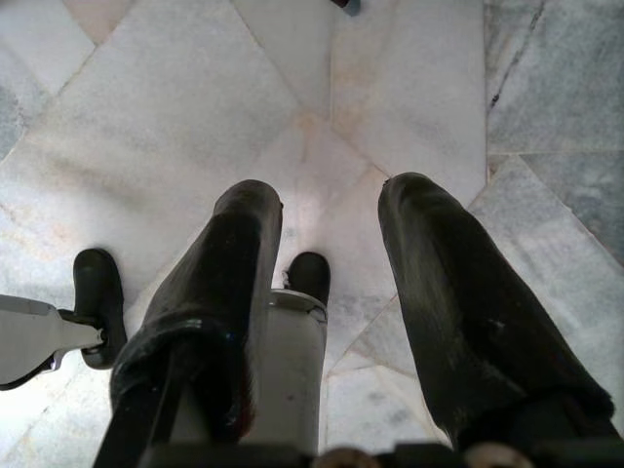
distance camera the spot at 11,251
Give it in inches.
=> 25.8 in
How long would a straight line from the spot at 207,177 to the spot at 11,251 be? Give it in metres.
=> 0.356 m
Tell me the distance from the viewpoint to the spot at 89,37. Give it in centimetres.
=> 65.4 cm
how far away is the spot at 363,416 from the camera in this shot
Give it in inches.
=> 25.0 in
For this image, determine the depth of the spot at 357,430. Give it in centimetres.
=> 63.5 cm
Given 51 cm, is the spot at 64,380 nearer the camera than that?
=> no
